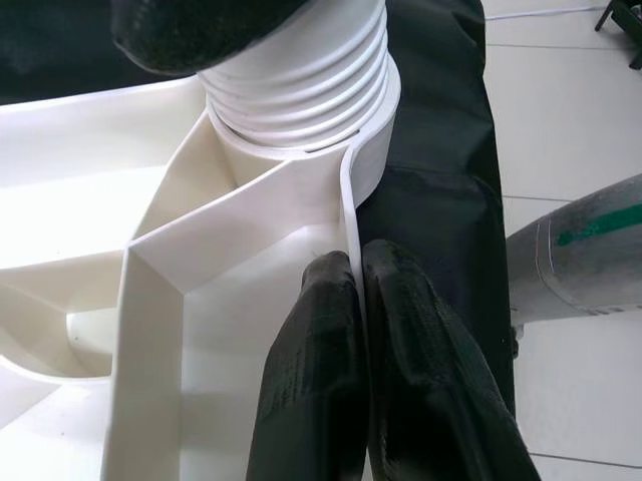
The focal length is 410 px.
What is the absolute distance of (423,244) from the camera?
0.15 meters

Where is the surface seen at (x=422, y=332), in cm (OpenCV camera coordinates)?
(1.5, 1.4, 6.2)

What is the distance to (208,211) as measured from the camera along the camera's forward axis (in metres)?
0.12

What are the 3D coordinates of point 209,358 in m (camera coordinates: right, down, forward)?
(-0.040, 0.041, 0.142)

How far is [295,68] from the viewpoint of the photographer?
93 millimetres

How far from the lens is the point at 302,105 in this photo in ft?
0.34

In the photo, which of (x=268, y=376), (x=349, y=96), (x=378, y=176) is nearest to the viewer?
(x=268, y=376)

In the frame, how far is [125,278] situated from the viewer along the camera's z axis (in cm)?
12.7

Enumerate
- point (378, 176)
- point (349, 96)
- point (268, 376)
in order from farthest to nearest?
1. point (378, 176)
2. point (349, 96)
3. point (268, 376)

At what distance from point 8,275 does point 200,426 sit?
8.9 cm

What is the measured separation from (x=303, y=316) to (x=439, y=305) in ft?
0.08

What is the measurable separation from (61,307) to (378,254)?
14.0 centimetres

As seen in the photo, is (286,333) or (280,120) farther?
(280,120)

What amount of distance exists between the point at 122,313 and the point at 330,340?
0.08 m

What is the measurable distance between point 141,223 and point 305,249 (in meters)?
0.06

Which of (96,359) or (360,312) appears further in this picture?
(96,359)

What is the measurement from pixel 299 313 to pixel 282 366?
0.01 meters

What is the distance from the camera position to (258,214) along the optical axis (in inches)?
5.27

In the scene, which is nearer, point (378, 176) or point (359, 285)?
point (359, 285)

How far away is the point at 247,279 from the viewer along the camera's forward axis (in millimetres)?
149

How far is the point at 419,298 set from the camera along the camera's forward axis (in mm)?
70

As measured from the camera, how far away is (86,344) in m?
0.16

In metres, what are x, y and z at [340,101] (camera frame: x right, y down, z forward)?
(0.004, -0.035, 0.104)
